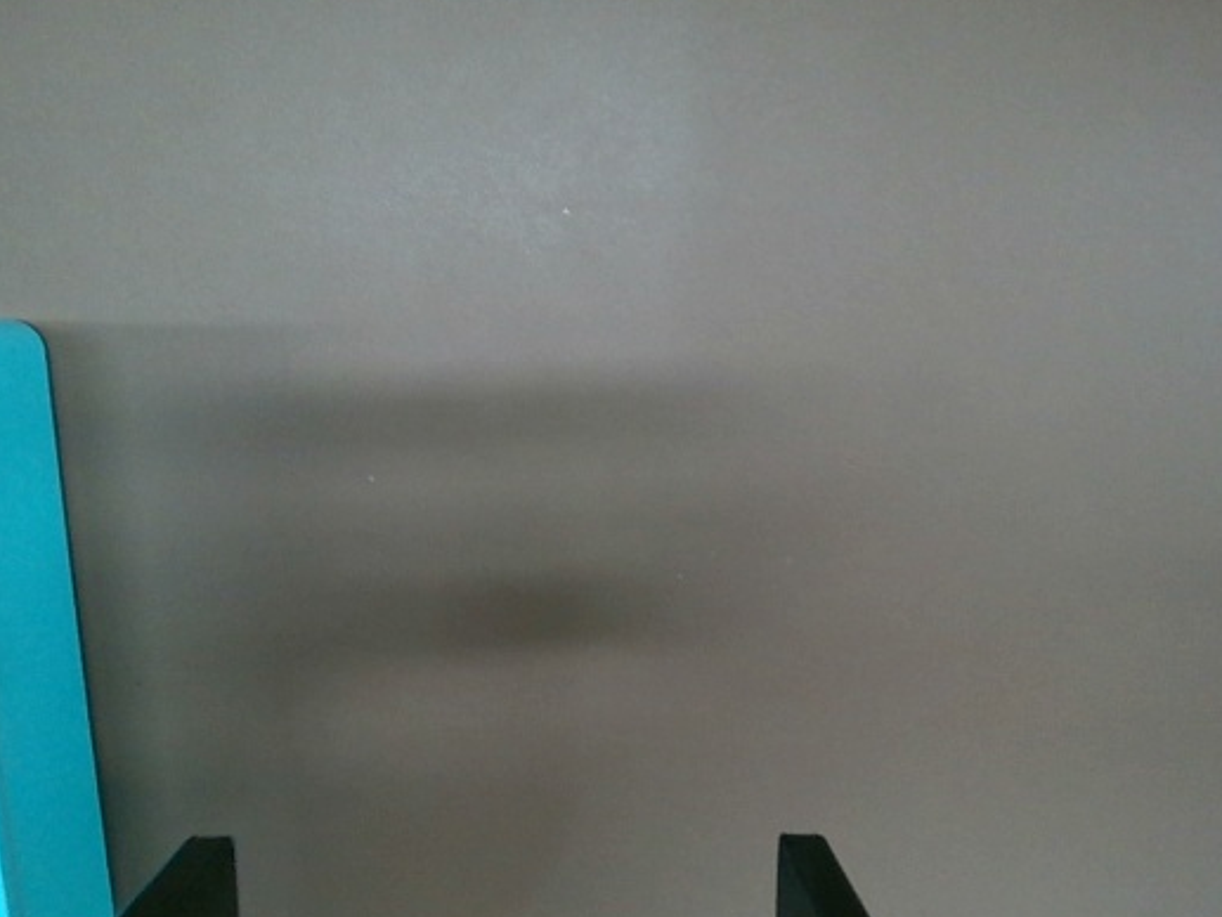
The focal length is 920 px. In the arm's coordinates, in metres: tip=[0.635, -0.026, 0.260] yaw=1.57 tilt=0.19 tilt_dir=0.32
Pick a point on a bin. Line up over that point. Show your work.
Bin: pixel (17, 615)
Spot straight below the gripper: (508, 484)
Gap right in the image ≈ -0.197 m
Gap up in the image ≈ -0.032 m
Image right, in the arm's axes = (cos(yaw), sin(yaw)) = (cos(1.57), sin(1.57)) = (0.001, 1.000)
Image up, in the arm's axes = (-sin(yaw), cos(yaw)) = (-1.000, 0.001)
Move = gap right × image right + gap up × image up = -0.197 × (0.001, 1.000) + (-0.032) × (-1.000, 0.001) = (0.032, -0.197) m
Goal = tip + move = (0.635, -0.026) + (0.032, -0.197) = (0.667, -0.223) m
Distance to move = √(0.032² + (-0.197)²) = 0.200 m
Already lined up (within 0.02 m)? 0.200 ≥ 0.02, so no
